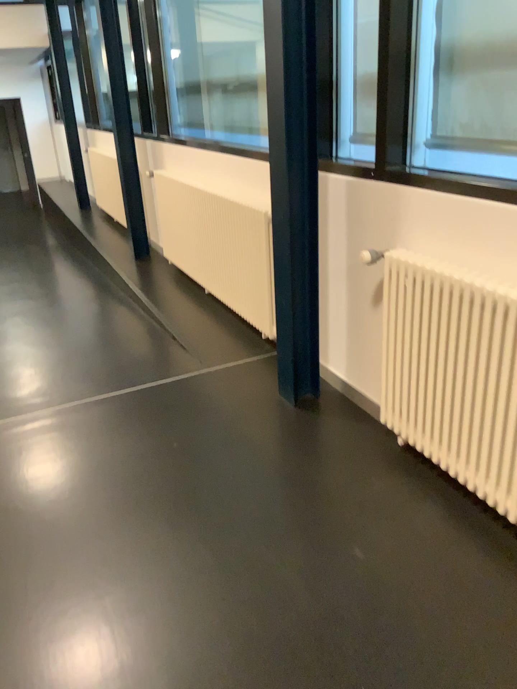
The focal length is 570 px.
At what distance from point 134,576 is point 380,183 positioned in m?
1.70

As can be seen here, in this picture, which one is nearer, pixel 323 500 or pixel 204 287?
pixel 323 500

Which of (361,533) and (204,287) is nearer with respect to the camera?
(361,533)

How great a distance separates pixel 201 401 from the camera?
117 inches

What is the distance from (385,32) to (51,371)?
2570mm

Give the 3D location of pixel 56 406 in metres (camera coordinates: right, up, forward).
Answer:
(-1.06, -0.37, 3.02)

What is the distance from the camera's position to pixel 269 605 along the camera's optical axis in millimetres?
1735

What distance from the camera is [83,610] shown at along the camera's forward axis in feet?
5.77

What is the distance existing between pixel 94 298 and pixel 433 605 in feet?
13.1

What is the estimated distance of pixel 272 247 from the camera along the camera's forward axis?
2771 mm

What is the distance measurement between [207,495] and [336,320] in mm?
1083

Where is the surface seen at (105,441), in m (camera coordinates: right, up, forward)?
(-0.70, -0.48, 2.65)

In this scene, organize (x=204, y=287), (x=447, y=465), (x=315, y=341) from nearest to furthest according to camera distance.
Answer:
1. (x=447, y=465)
2. (x=315, y=341)
3. (x=204, y=287)

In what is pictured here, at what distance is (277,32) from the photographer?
7.29 ft

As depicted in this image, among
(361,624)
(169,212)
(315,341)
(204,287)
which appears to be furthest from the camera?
(169,212)

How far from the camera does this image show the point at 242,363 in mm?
3342

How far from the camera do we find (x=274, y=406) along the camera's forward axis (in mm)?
2879

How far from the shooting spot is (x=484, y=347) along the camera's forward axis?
70.4 inches

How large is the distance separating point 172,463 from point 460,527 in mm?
1174

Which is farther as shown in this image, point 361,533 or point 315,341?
point 315,341

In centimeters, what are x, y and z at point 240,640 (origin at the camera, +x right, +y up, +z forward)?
(-5, -86, 163)

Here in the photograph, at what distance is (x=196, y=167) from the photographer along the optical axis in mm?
4184

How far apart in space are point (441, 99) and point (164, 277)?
3.15 meters
